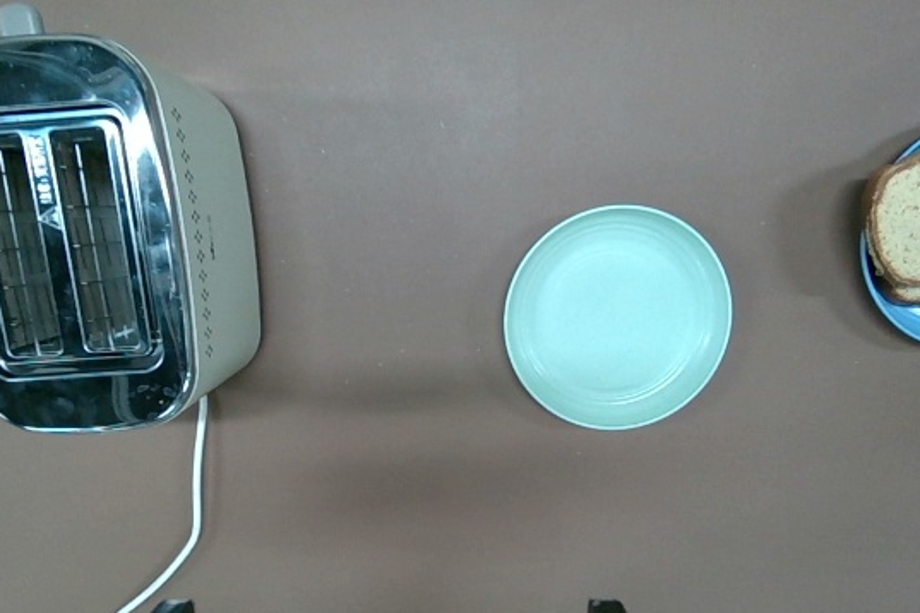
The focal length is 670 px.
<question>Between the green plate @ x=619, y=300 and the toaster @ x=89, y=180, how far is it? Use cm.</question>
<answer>Approx. 42.7 centimeters.</answer>
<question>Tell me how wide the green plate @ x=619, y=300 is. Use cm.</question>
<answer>Approx. 19.8 centimeters.</answer>
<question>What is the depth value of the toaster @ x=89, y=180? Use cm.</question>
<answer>Approx. 43.0 centimeters.</answer>
